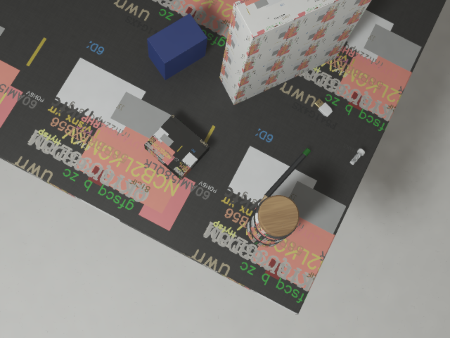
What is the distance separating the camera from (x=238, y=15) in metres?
0.852

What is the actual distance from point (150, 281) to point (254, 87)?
0.876m

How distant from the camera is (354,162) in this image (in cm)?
108.6

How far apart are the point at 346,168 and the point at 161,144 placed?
0.318 m

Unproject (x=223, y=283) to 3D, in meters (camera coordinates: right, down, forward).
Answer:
(-0.003, 0.318, 1.787)

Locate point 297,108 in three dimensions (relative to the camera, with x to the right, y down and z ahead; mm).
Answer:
(126, -104, 1110)

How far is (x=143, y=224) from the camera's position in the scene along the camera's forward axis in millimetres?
1045

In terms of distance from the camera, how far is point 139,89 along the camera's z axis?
1.096 m

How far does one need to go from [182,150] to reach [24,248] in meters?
0.900

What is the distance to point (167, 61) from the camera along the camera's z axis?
103.0cm

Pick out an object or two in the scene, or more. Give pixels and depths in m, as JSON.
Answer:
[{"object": "USB stick", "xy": [323, 108], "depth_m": 1.104}]

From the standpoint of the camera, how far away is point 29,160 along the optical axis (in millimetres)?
1054

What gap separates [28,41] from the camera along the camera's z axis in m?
1.099

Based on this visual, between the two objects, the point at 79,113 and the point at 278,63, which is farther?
the point at 79,113

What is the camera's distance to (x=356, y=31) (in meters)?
1.151

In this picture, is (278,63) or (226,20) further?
(226,20)

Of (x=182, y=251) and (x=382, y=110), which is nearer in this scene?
(x=182, y=251)

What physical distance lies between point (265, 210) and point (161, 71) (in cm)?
32.5
